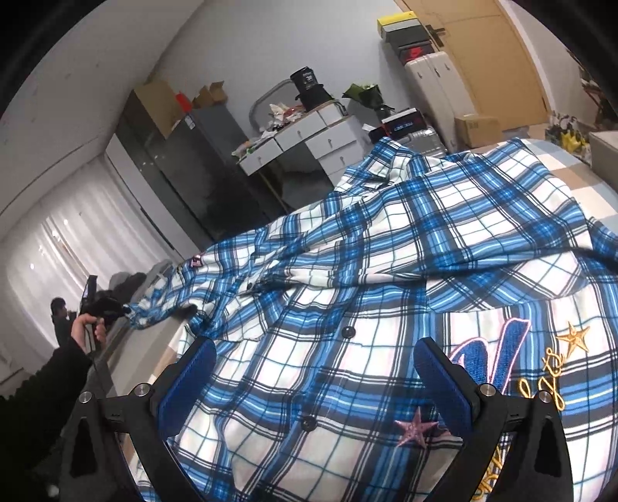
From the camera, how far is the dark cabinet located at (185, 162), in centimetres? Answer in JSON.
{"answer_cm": 186.9}
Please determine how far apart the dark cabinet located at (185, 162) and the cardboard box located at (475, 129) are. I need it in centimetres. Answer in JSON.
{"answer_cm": 229.9}
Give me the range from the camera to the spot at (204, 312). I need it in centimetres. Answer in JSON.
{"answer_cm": 35.1}
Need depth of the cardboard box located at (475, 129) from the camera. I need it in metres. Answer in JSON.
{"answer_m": 0.810}
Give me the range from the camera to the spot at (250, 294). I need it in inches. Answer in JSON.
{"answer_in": 13.4}
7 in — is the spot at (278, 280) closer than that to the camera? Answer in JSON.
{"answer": false}
